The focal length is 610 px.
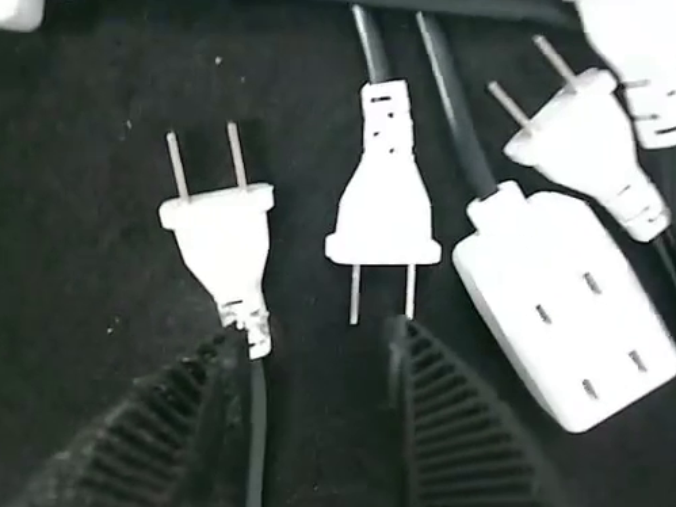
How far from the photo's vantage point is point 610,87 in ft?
0.429

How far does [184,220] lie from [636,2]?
0.320 feet

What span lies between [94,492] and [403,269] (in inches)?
3.39

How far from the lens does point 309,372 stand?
5.99 inches

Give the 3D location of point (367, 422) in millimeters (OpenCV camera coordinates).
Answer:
(8, 43, 158)

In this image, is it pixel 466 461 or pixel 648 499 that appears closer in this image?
pixel 466 461

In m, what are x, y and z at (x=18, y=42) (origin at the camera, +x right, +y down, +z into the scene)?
(-0.066, -0.044, 0.124)

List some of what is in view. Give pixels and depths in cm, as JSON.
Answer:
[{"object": "three-slot-pair outlet block", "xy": [565, 313], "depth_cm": 13.7}]

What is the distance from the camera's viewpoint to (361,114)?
137 mm

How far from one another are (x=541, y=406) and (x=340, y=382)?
4.9 centimetres

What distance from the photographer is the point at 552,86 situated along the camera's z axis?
0.138 meters

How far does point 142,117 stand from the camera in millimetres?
131

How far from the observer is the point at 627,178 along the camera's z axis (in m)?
0.135

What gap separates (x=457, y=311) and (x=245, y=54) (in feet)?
0.254

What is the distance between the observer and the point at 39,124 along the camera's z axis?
12.9 cm

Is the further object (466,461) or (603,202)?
(603,202)

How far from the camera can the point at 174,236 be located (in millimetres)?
139

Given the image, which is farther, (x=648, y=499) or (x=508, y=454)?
(x=648, y=499)
